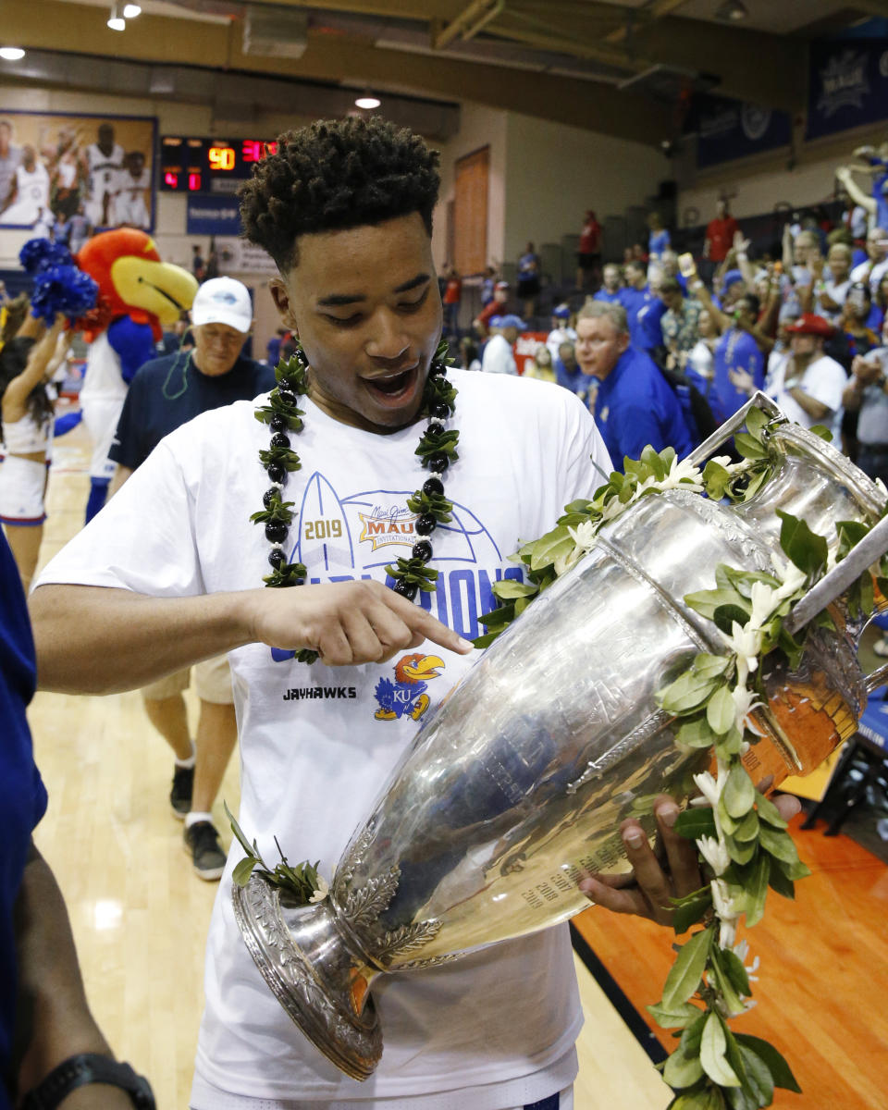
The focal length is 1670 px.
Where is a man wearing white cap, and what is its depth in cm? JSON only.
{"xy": [131, 446], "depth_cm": 458.2}
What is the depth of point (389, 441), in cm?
220.5
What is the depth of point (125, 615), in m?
2.012
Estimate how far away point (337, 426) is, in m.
2.208
